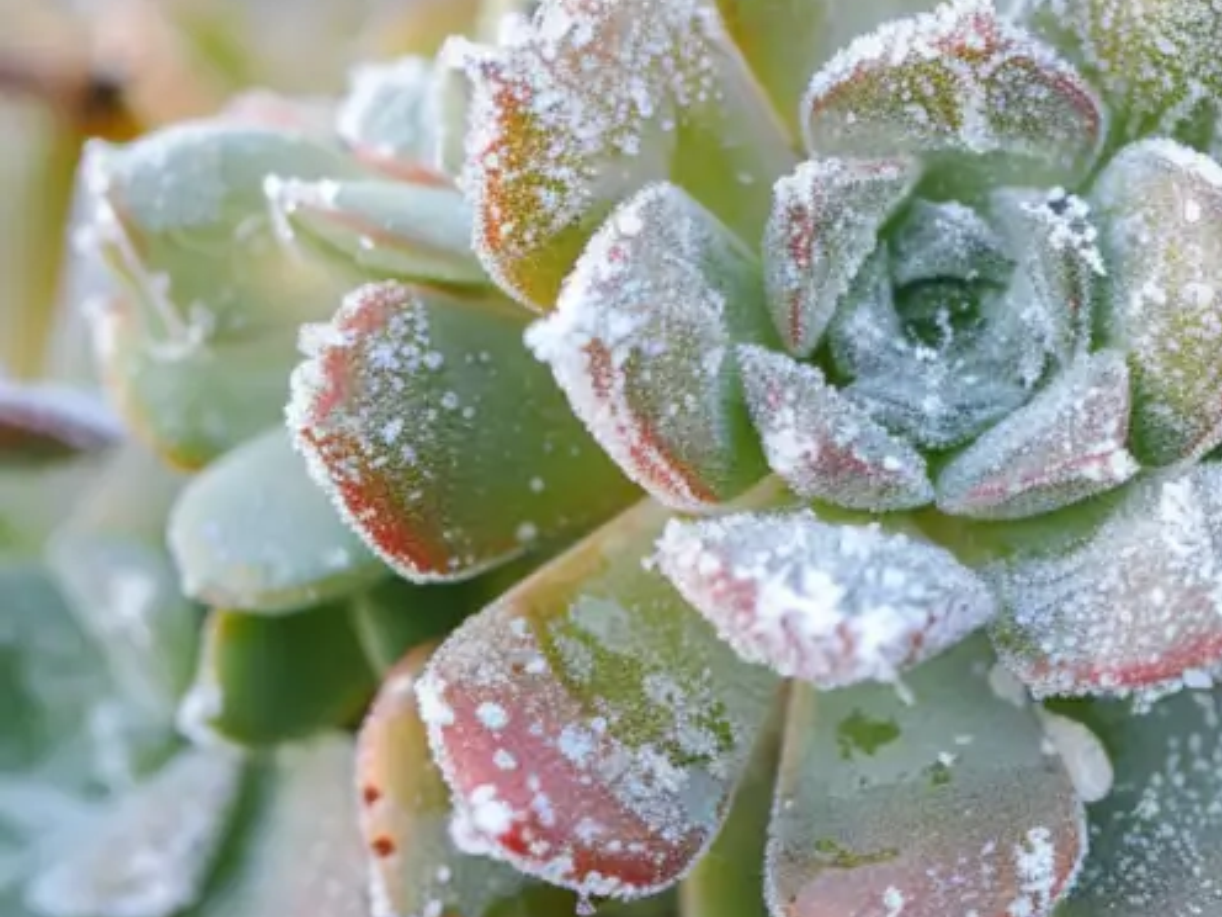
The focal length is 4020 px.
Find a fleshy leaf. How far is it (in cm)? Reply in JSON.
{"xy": [594, 721], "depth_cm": 22.6}
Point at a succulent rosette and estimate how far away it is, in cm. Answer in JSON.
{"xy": [846, 366], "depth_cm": 23.3}
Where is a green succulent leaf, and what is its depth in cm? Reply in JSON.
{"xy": [922, 824], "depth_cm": 22.7}
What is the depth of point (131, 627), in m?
0.264
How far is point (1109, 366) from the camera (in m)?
0.225
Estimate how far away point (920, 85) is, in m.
0.227
